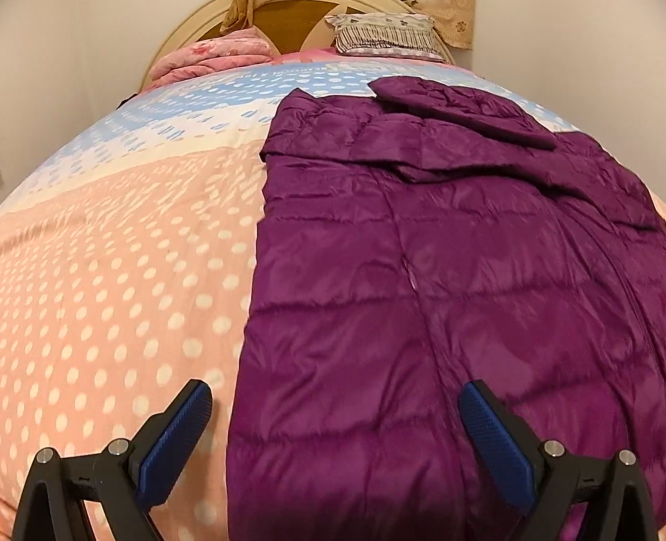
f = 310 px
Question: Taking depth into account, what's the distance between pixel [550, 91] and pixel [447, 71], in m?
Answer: 1.067 meters.

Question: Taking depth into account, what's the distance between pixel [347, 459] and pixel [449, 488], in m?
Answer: 0.039 meters.

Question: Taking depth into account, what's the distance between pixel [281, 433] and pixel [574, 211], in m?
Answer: 0.264 meters.

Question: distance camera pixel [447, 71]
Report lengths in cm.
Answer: 91.9 centimeters.

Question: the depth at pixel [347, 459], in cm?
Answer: 9.3 centimeters.

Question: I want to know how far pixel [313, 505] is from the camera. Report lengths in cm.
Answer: 8.0 centimeters.

